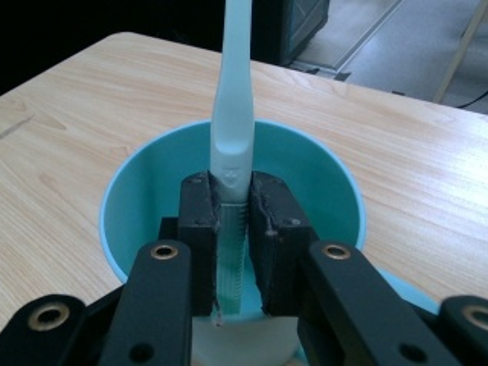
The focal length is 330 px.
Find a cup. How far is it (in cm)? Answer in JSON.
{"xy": [255, 339], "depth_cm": 8.8}
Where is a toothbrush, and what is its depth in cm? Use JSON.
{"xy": [232, 119], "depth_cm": 9.2}
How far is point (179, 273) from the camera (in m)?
0.06
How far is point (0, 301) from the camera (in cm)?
20.4
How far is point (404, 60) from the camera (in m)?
1.59
